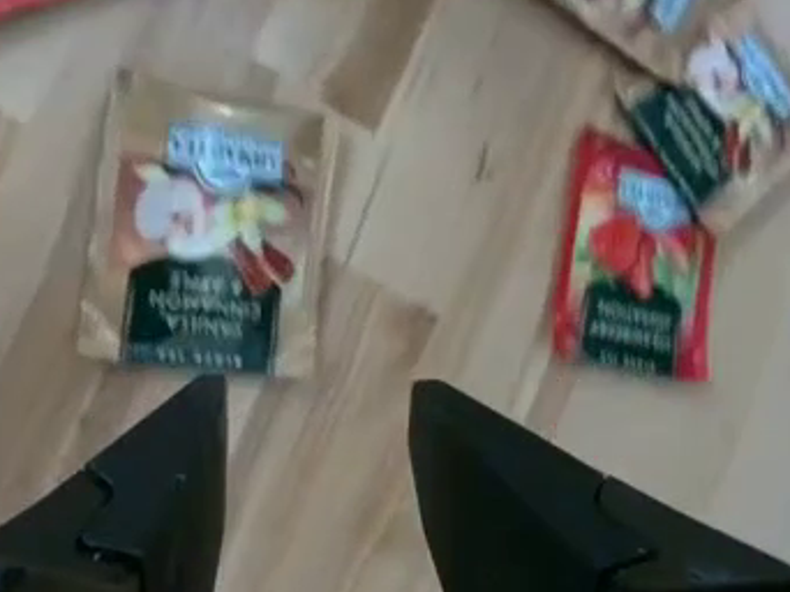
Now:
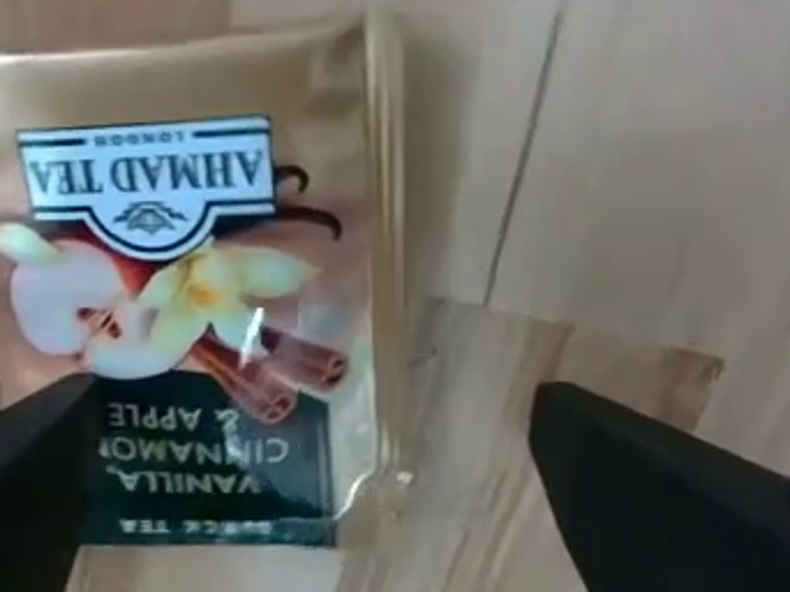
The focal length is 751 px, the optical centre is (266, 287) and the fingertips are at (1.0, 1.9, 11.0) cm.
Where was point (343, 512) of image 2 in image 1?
[279, 358]
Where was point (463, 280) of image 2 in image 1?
[343, 246]
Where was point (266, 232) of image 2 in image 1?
[274, 193]
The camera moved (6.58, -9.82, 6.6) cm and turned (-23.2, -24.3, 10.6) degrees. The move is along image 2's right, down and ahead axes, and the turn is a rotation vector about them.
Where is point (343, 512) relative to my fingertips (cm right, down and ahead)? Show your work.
Match in image 1: (279, 358)
Lens distortion: small
With the camera's turn undone = (279, 358) rotated by (23.2, 24.3, -10.6) degrees = (617, -5)
Shift in y = -5 − 512 = -517 px
Pixels from centre = -5 − 287 = -292 px
Depth = (focal length × move down − pixels from centre × move ahead) / shift = (751 × (-9.82) − (-292) × 6.6) / (-517) = (-7374.82 − (-1927.2)) / (-517) = -5447.62 / (-517) = 10.5 cm
Right of the camera = (x − centre x) × depth / focal length = (343 − 266) × 10.5 / 751 = 1.1 cm
Down from the camera = (y − centre y) × depth / focal length = (512 − 287) × 10.5 / 751 = 3.1 cm
From the fingertips = (right, down, depth) − fingertips = (1.1, 3.1, 10.5) − (1.0, 1.9, 11.0) = (0.1, 1.2, -0.5) cm
Would closing now pinch that exact spot? maybe
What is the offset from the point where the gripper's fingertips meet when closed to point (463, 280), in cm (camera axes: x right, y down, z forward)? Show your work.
Match in image 1: (343, 246)
Lens distortion: small
With the camera's turn undone = (343, 246) rotated by (23.2, 24.3, -10.6) degrees = (694, -178)
Shift in y = -178 − 280 = -458 px
Pixels from centre = -178 − 287 = -465 px
Depth = (focal length × move down − pixels from centre × move ahead) / shift = (751 × (-9.82) − (-465) × 6.6) / (-458) = (-7374.82 − (-3069)) / (-458) = -4305.82 / (-458) = 9.4 cm
Right of the camera = (x − centre x) × depth / focal length = (463 − 266) × 9.4 / 751 = 2.5 cm
Down from the camera = (y − centre y) × depth / focal length = (280 − 287) × 9.4 / 751 = -0.1 cm
From the fingertips = (right, down, depth) − fingertips = (2.5, -0.1, 9.4) − (1.0, 1.9, 11.0) = (1.5, -2.0, -1.6) cm
Would closing now pinch that exact spot? no
